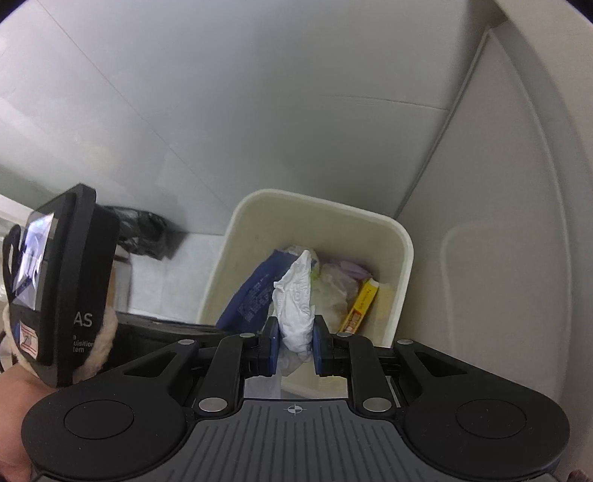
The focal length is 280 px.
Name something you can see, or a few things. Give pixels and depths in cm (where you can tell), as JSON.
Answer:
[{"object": "white tissue", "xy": [295, 300], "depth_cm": 12.5}, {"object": "blue wrapper", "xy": [254, 285]}, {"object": "trash bin", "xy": [401, 266]}]

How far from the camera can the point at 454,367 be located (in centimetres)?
6.7

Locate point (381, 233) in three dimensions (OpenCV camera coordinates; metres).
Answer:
(0.081, -0.007, 0.260)

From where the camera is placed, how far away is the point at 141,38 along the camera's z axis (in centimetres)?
14.2

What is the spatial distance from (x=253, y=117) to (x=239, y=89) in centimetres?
3.8

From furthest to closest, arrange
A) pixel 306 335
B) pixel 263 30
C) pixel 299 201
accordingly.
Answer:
pixel 299 201 → pixel 263 30 → pixel 306 335

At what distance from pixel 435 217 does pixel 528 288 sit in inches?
6.62

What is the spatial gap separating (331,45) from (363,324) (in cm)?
31.5

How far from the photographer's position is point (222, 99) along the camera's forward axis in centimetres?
21.5

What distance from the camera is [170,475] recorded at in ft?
0.105

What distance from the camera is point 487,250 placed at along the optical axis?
0.540 ft

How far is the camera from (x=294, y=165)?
315mm

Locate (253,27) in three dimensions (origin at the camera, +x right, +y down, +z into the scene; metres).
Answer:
(-0.027, -0.139, 0.142)

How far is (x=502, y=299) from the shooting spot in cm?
13.6

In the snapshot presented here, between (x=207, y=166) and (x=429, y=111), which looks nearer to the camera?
(x=429, y=111)

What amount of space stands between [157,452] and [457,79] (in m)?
0.240

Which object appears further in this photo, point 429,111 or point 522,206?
point 429,111

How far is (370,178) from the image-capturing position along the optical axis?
0.317 metres
